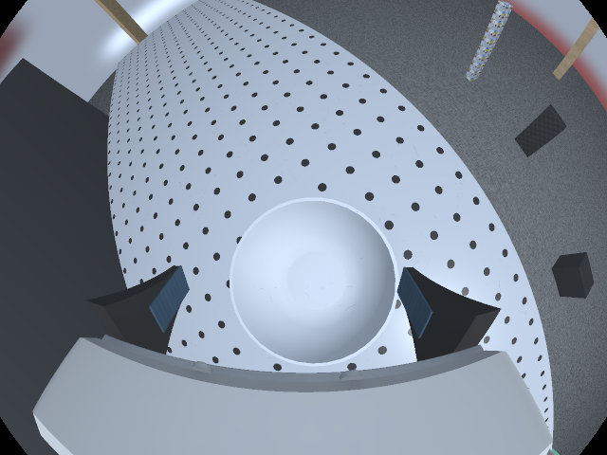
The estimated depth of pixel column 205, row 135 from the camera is 288 millimetres.
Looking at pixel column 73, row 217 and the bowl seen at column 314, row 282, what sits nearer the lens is the bowl seen at column 314, row 282.
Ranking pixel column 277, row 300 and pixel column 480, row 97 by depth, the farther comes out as pixel column 480, row 97.
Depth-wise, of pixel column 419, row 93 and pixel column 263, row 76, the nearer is pixel column 263, row 76.
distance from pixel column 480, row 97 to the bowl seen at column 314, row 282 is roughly 1711 millimetres
